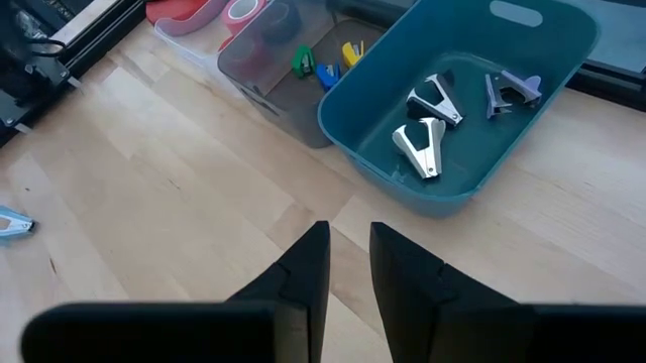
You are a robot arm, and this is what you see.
How far must you still advance to be level with the teal bin at (474, 156)? Use a full sentence.
The along-axis distance from the fingertips to the teal bin at (474, 156) works out to 195 mm.
Exercise: find the lateral displacement from the fingertips to the teal bin at (474, 156). Use a full sentence.
Seen from the wrist camera, the teal bin at (474, 156) is offset from the fingertips by 131 mm right.
